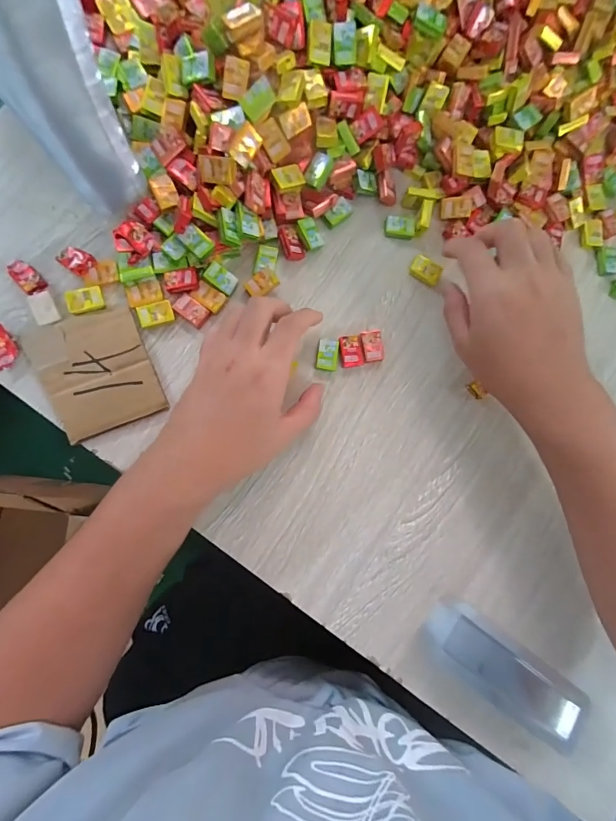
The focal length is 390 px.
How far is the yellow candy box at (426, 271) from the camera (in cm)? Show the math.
Edge pixels: (411, 262), (440, 280)
True size: about 3.0 cm
Apparent size = sqrt((440 - 411)^2 + (280 - 262)^2) = 34 px
Depth = focal length * true size / apparent size = 390 * 3.0 / 34 = 34.4 cm
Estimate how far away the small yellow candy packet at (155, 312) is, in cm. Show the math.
Edge pixels: (137, 319), (173, 309)
True size: about 3.0 cm
Apparent size = sqrt((173 - 137)^2 + (319 - 309)^2) = 37 px
Depth = focal length * true size / apparent size = 390 * 3.0 / 37 = 31.6 cm
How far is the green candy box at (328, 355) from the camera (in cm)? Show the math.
Edge pixels: (326, 338), (326, 371)
True size: about 2.8 cm
Apparent size = 371 - 338 = 33 px
Depth = focal length * true size / apparent size = 390 * 2.8 / 33 = 33.1 cm
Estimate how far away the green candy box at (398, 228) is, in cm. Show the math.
Edge pixels: (384, 227), (415, 227)
True size: about 2.8 cm
Apparent size = 415 - 384 = 31 px
Depth = focal length * true size / apparent size = 390 * 2.8 / 31 = 35.2 cm
